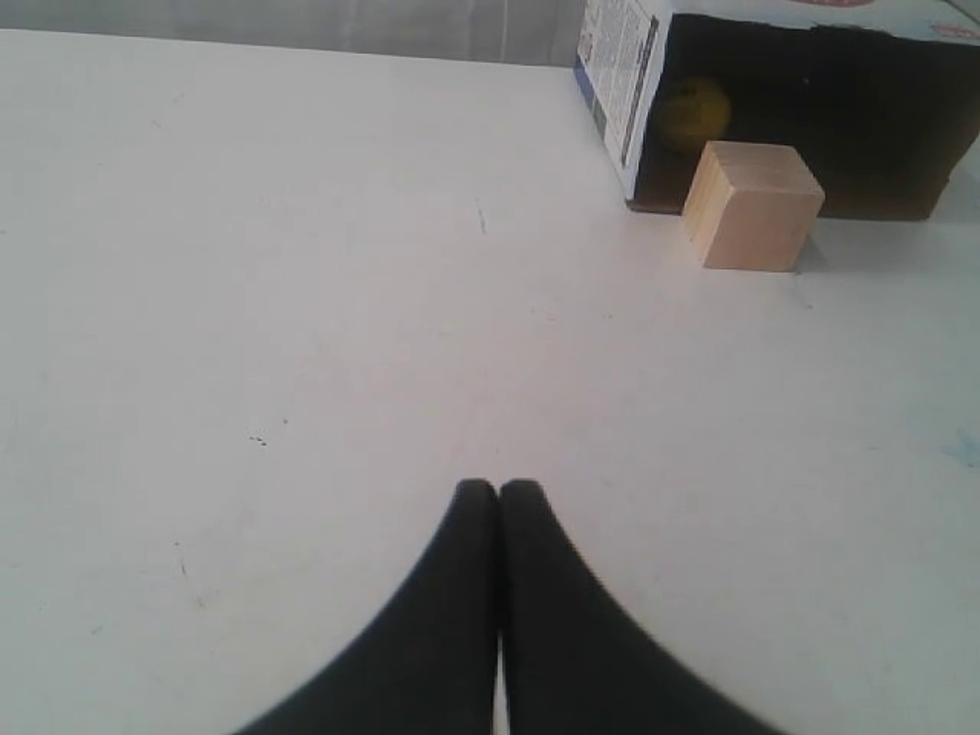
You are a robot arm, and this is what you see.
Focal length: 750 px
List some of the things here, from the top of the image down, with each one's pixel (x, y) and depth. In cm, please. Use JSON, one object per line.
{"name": "open cardboard box", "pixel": [879, 98], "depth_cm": 50.7}
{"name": "yellow round object", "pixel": [695, 114], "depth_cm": 50.1}
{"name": "wooden block", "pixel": [755, 207], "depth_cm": 47.2}

